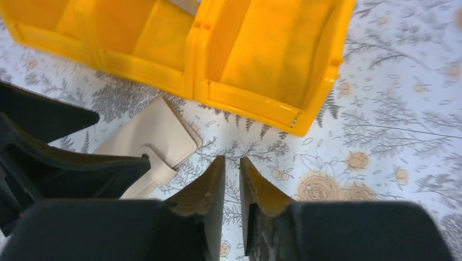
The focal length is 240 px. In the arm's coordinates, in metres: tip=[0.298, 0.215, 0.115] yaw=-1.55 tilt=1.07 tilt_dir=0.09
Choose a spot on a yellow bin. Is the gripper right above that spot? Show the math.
Yellow bin: at (41, 16)
Going straight down, the gripper lands at: (245, 169)
Error right in the picture: about -0.248 m
Error up in the picture: about 0.189 m
Picture right, in the arm's axes = (cos(yaw), sin(yaw)) = (cos(-1.55), sin(-1.55)) = (0.021, -1.000)
Picture up, in the arm's axes = (-sin(yaw), cos(yaw)) = (1.000, 0.021)
Move = error right * picture right + error up * picture up = -0.248 * (0.021, -1.000) + 0.189 * (1.000, 0.021) = (0.184, 0.252) m
Target = tip + move = (0.298, 0.215) + (0.184, 0.252) = (0.482, 0.467) m
Length of the move = sqrt(0.184^2 + 0.252^2) = 0.312 m
Lined up (within 0.02 m)? 0.312 >= 0.02, so no
